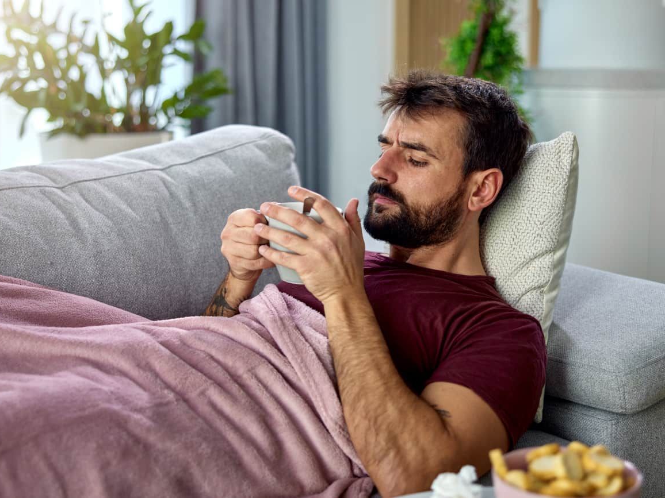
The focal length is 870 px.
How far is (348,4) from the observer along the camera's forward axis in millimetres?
3968

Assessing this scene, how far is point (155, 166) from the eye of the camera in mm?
1853

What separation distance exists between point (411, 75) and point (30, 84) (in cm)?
228

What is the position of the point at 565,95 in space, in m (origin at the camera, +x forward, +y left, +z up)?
(2.93, -0.79, 0.52)

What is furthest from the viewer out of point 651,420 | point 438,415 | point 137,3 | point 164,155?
point 137,3

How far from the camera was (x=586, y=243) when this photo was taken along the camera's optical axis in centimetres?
288

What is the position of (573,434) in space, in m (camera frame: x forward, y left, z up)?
(1.54, -0.43, -0.33)

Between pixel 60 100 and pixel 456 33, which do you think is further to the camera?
pixel 456 33

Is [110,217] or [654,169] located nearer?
[110,217]

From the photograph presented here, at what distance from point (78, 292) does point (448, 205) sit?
687 millimetres

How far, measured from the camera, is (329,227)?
1.34m

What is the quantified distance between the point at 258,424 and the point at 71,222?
62 centimetres

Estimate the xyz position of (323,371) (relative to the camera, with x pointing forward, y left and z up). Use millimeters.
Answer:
(1302, 13, -184)

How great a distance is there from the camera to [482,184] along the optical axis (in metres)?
1.61

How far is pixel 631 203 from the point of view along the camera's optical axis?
2780mm

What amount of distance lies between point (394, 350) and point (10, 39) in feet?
6.43

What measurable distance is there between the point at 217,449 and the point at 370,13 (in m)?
3.15

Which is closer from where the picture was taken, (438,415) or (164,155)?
(438,415)

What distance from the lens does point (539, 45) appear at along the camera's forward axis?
3.77 m

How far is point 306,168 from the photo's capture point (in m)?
3.92

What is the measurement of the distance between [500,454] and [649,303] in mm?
990

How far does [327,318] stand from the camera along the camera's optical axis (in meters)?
1.35

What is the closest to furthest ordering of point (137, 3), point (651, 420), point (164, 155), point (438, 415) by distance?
1. point (438, 415)
2. point (651, 420)
3. point (164, 155)
4. point (137, 3)
